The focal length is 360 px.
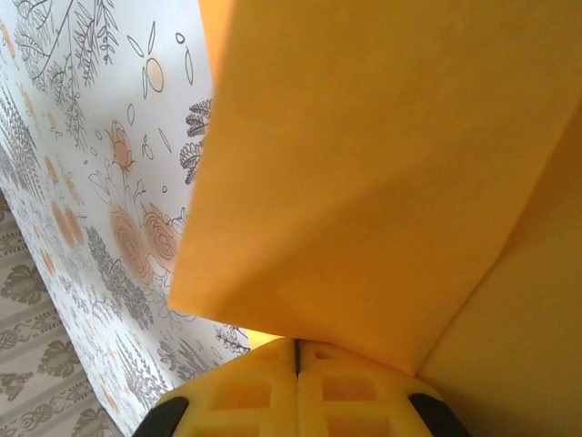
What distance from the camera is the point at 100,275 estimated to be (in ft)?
0.795

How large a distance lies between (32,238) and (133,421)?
268 mm

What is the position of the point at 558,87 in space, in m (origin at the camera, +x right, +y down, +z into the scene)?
(0.033, -0.016, 0.044)

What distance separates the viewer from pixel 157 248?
146 mm

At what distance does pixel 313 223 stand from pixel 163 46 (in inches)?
2.49

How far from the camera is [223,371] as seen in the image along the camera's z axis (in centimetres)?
7.2

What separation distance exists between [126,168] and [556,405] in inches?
5.69

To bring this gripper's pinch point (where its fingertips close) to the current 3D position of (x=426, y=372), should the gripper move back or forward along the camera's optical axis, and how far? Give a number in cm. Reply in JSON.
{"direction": "back", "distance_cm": 2.4}

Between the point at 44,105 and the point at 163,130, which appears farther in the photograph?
the point at 44,105

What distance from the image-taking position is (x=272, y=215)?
0.074 metres

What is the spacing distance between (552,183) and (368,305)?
0.125 feet

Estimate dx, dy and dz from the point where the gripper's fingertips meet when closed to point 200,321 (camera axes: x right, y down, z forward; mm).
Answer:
(-38, 5, 47)

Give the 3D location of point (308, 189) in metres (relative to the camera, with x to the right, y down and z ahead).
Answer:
(0.003, -0.005, 0.068)

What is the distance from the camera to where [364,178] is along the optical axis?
6.2 centimetres

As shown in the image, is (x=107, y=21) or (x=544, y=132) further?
(x=107, y=21)

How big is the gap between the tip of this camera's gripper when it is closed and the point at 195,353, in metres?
0.084

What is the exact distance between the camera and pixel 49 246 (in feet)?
1.211

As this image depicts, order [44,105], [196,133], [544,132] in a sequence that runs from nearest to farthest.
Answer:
[544,132] → [196,133] → [44,105]

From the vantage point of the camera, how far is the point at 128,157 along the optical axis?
0.134m

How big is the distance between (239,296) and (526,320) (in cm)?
5.7

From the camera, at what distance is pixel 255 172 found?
72mm

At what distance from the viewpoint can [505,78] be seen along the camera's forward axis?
4.6cm

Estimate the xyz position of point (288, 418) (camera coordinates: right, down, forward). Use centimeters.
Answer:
(-0.1, 3.2, 5.7)

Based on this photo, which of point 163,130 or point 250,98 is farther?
point 163,130

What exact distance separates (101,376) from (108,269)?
0.321 m

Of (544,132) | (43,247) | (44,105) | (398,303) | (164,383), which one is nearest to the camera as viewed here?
(544,132)

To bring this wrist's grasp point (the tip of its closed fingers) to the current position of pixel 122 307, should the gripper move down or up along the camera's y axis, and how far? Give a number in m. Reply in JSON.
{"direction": "down", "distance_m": 0.022}
